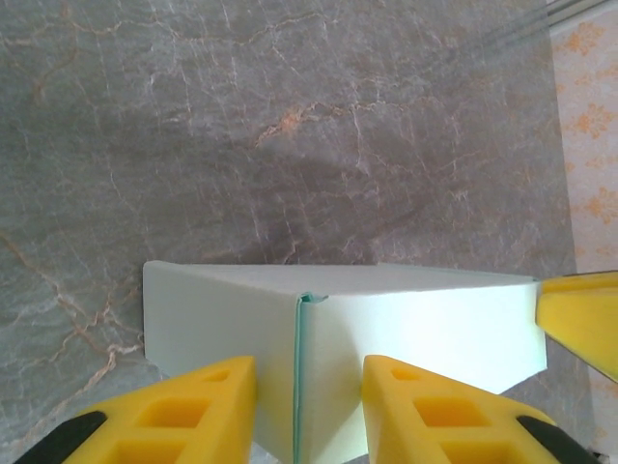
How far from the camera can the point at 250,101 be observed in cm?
21.0

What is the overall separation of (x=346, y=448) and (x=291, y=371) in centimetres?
2.5

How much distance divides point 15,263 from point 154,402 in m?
0.102

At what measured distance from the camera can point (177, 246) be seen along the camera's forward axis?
17.4cm

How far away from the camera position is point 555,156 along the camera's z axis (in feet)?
1.863

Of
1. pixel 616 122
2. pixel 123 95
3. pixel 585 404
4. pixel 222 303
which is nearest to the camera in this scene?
pixel 222 303

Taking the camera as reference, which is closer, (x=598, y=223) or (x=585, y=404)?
(x=585, y=404)

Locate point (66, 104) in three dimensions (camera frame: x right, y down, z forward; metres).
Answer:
(-0.095, -0.051, 0.150)

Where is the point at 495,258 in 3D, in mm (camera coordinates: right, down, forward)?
(200, 27, 394)

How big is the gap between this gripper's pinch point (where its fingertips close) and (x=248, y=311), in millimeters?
22

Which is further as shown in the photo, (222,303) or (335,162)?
(335,162)

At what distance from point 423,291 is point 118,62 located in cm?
15.8

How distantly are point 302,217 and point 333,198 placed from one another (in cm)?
3.0

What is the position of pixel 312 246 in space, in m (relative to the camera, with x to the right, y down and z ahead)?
(0.005, 0.008, 0.229)

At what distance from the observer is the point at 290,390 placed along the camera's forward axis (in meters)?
0.086

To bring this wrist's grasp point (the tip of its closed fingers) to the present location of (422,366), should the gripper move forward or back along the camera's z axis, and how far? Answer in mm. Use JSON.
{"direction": "forward", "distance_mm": 21}

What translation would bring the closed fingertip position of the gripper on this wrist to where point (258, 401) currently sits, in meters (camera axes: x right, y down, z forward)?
(-0.013, 0.007, 0.001)

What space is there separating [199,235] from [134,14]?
0.343ft

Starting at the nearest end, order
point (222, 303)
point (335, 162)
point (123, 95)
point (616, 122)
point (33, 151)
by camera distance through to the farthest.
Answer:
point (222, 303), point (33, 151), point (123, 95), point (335, 162), point (616, 122)

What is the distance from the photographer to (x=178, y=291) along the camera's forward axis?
135 mm

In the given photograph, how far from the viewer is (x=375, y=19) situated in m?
0.296

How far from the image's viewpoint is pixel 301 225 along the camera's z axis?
0.225 meters

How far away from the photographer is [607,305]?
0.150m

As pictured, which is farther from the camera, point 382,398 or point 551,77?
point 551,77

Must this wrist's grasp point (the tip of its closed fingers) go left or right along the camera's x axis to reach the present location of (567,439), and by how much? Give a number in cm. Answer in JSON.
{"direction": "right", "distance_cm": 3.9}

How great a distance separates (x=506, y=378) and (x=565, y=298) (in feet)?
0.147

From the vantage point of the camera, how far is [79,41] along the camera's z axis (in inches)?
6.13
